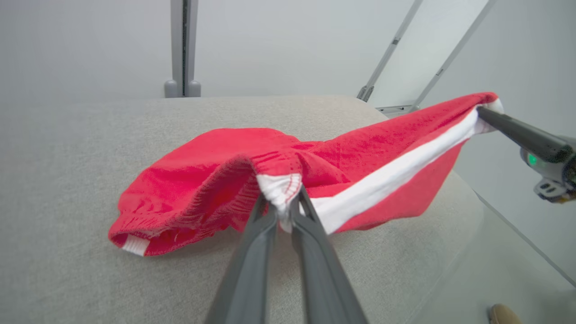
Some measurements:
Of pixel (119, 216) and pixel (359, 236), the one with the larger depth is pixel (359, 236).
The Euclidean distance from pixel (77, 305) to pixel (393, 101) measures 70.2 in.
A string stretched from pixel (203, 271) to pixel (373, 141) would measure 8.0 in.
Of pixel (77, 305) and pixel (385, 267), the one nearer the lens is pixel (77, 305).
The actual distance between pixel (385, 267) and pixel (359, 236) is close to 2.0 in.
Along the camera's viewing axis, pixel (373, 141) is 7.9 in out.
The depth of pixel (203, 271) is 8.5 in.
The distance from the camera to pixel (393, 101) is 61.5 in.
